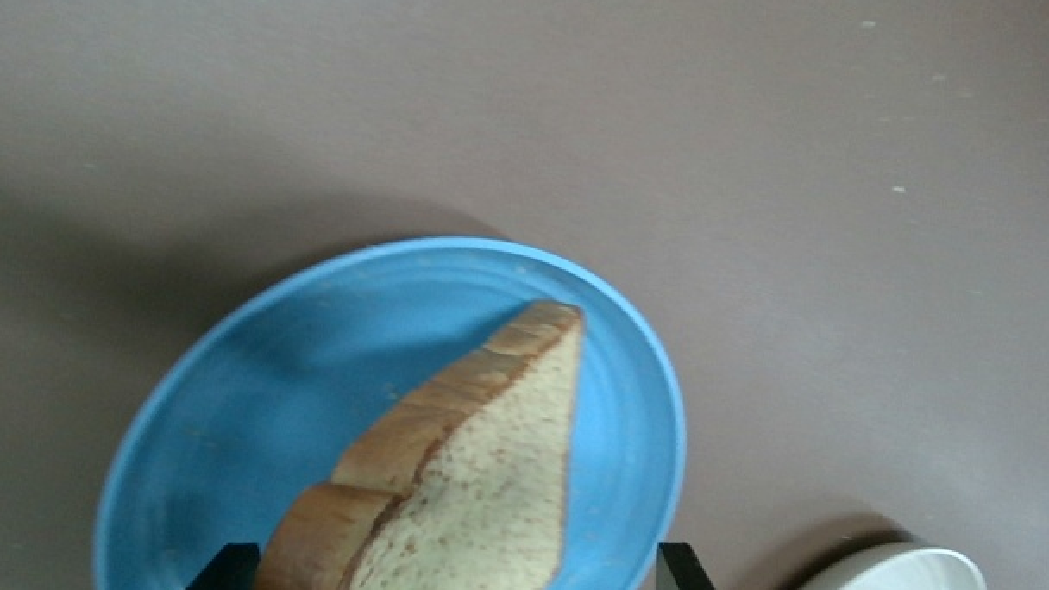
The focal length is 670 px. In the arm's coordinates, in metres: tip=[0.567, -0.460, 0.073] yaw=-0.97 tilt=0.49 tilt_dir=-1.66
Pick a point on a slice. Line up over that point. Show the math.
Slice: at (402, 564)
Where the gripper would land: (450, 536)
Offset right in the image ≈ -0.015 m
Offset up in the image ≈ 0.005 m, after correcting for the viewing angle (in raw pixels, the point is below the landing spot)
Image right, in the arm's axes = (cos(yaw), sin(yaw)) = (cos(-0.97), sin(-0.97)) = (0.565, -0.825)
Image up, in the arm's axes = (-sin(yaw), cos(yaw)) = (0.825, 0.565)
Move = offset right * image right + offset up * image up = -0.015 * (0.565, -0.825) + 0.005 * (0.825, 0.565) = (-0.004, 0.015) m
Target = tip + move = (0.567, -0.460) + (-0.004, 0.015) = (0.563, -0.445) m
Length of the move = sqrt((-0.004)^2 + 0.015^2) = 0.016 m
Lined up before the move (within 0.02 m)? 0.016 < 0.02, so yes
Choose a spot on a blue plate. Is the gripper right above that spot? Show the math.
Blue plate: at (252, 416)
Where the gripper would land: (450, 536)
Offset right in the image ≈ -0.043 m
Offset up in the image ≈ 0.008 m
Image right, in the arm's axes = (cos(yaw), sin(yaw)) = (cos(-0.97), sin(-0.97)) = (0.565, -0.825)
Image up, in the arm's axes = (-sin(yaw), cos(yaw)) = (0.825, 0.565)
Move = offset right * image right + offset up * image up = -0.043 * (0.565, -0.825) + 0.008 * (0.825, 0.565) = (-0.018, 0.040) m
Target = tip + move = (0.567, -0.460) + (-0.018, 0.040) = (0.549, -0.420) m
Length of the move = sqrt((-0.018)^2 + 0.040^2) = 0.044 m
Lined up (within 0.02 m)? 0.044 >= 0.02, so no
